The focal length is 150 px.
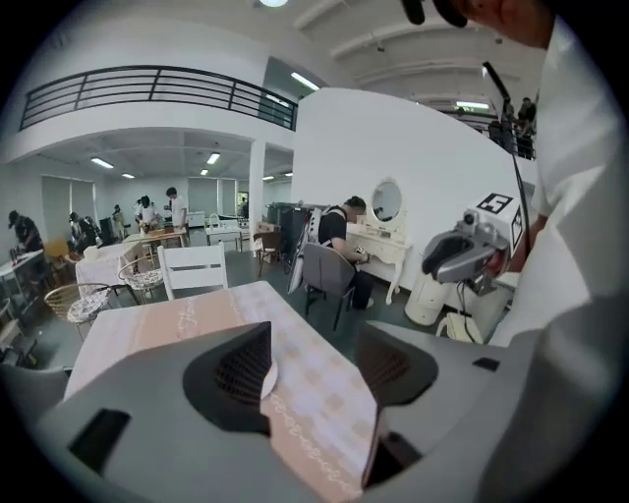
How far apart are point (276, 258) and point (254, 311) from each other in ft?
7.591

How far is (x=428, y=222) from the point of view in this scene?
1.656m

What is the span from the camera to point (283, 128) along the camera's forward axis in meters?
2.813

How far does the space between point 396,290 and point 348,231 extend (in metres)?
1.134

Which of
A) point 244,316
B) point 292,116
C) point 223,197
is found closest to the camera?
point 244,316

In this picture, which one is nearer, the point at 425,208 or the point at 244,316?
the point at 244,316

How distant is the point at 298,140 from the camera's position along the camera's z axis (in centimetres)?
303.4

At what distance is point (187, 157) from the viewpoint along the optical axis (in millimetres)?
3129

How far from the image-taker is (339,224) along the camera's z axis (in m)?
1.082

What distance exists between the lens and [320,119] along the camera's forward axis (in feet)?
8.174

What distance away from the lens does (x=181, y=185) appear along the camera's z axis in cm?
424.9

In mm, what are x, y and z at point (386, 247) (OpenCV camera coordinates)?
(892, -31, 1708)

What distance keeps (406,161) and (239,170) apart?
4810 mm

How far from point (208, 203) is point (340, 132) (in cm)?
532.0

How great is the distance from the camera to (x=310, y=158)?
288.0 cm

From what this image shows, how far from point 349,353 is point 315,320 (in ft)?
1.528

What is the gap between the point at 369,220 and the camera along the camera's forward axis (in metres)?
2.197

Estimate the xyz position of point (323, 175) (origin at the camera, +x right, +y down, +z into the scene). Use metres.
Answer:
(0.194, -1.455, 2.715)

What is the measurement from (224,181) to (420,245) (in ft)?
19.497

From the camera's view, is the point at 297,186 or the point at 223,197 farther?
the point at 223,197

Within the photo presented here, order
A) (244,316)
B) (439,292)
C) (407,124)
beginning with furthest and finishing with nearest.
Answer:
(407,124)
(439,292)
(244,316)

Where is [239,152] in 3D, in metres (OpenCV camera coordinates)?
(-2.061, -2.684, 3.414)
